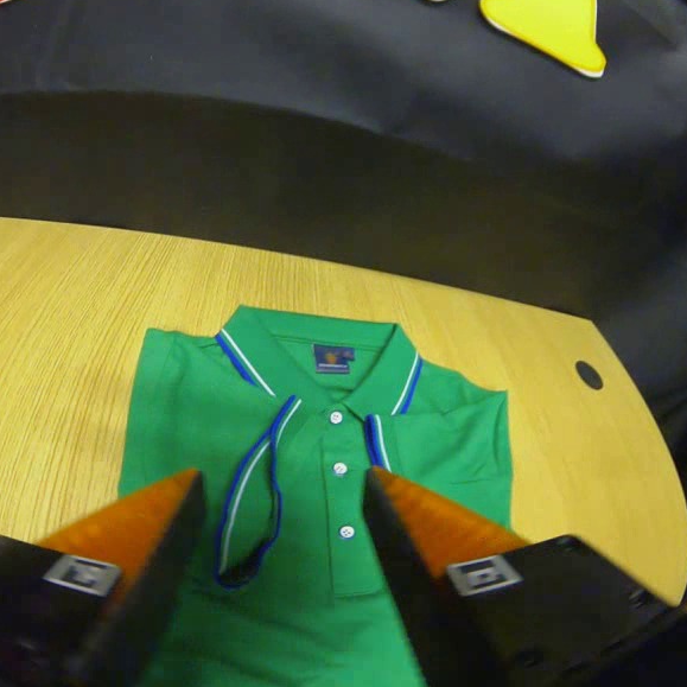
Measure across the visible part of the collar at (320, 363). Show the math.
Physical size ≈ 15.3 cm
Edge pixels: (228, 353), (418, 375)
Size in pixels = √((418 − 228)² + (375 − 353)²) = 191 px
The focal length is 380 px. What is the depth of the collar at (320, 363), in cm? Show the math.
Distance = focal length × physical size ÷ size in pixels = 380 × 15.3 ÷ 191 = 30.4 cm
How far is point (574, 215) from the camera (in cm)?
30.9
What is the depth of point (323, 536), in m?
0.192
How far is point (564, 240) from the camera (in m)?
0.340
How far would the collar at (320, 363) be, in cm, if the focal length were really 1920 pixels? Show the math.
Distance = focal length × physical size ÷ size in pixels = 1920 × 15.3 ÷ 191 = 153.8 cm
